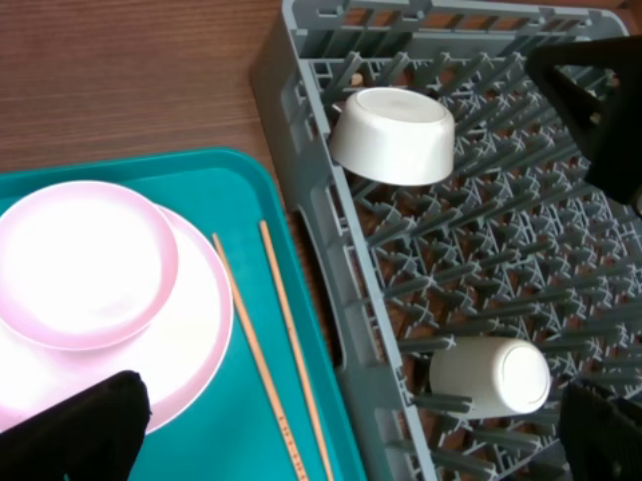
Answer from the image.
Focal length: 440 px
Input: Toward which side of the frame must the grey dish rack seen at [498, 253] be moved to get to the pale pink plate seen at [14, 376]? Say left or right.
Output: Left.
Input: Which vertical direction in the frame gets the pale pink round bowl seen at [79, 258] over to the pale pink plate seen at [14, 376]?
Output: Down.
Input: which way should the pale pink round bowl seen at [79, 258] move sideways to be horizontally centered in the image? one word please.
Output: Right.
